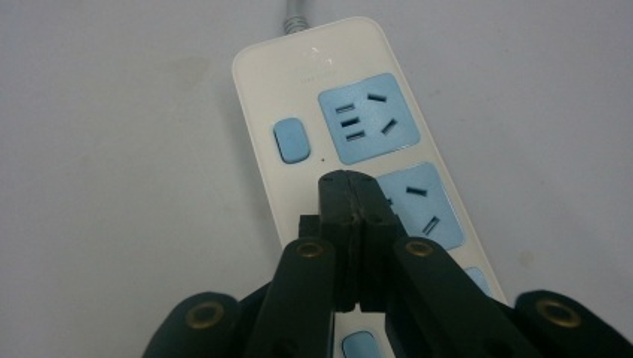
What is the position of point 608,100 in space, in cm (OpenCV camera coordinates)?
(14.6, -3.9, 16.1)

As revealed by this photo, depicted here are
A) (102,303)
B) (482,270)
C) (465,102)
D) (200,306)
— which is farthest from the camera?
(465,102)

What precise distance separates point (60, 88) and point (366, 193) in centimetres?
18.2

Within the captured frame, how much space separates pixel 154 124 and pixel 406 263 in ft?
0.489

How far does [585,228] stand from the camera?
0.145 meters

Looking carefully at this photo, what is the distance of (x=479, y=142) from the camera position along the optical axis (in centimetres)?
15.7

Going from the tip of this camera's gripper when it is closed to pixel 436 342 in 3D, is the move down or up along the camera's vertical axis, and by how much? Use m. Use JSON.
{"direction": "down", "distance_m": 0.020}

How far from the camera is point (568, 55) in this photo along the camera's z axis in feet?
0.551

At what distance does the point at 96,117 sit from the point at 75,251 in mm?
68

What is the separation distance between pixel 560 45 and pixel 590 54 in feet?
0.049

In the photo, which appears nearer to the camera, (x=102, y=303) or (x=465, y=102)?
(x=102, y=303)

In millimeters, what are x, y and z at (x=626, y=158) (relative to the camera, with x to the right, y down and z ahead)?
(147, -9, 153)

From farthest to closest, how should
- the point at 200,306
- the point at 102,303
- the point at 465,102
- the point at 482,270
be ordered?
the point at 465,102 > the point at 102,303 > the point at 482,270 > the point at 200,306

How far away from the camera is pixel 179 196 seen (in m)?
0.155

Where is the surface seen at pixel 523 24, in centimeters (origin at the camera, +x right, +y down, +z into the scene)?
(11.2, -8.3, 17.4)

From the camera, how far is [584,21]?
173mm

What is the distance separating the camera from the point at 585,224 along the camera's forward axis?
14.5 cm

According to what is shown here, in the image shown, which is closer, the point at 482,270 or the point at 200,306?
the point at 200,306

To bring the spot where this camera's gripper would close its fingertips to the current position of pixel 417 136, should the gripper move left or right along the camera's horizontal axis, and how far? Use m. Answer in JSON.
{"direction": "right", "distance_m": 0.031}

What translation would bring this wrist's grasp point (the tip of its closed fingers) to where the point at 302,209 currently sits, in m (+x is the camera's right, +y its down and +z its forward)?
(-0.014, 0.005, 0.010)

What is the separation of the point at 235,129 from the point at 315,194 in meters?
0.064

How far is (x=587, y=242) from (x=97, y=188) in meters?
0.229

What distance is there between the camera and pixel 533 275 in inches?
5.53

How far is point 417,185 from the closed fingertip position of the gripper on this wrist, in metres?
0.032

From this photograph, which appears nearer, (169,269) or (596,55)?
(169,269)

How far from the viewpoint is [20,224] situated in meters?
0.154

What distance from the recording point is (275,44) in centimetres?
14.2
